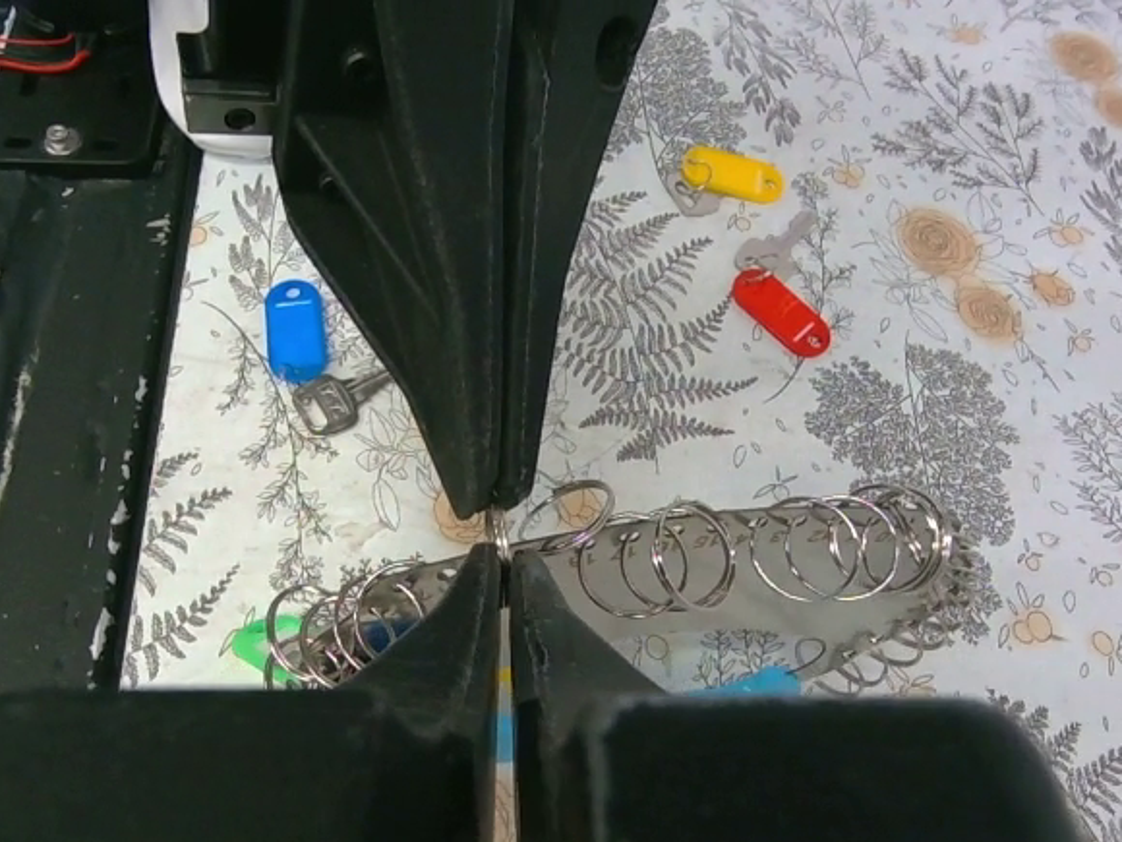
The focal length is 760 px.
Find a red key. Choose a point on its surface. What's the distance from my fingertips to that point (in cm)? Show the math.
Where the fingertips would meet: pixel (506, 567), depth ≈ 14.9 cm
Red key: pixel (759, 291), depth ≈ 32.0 cm
Forward = object depth - fingertip depth = 32.0 - 14.9 = 17.1 cm
Right of the fingertips ≈ 10.6 cm
Down from the fingertips ≈ -9.5 cm
Straight-line distance = sqrt(forward^2 + right^2 + down^2) = sqrt(17.1^2 + 10.6^2 + (-9.5)^2) = 22.2 cm
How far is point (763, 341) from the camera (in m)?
0.315
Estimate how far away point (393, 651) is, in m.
0.093
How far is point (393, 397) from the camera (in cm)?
28.9
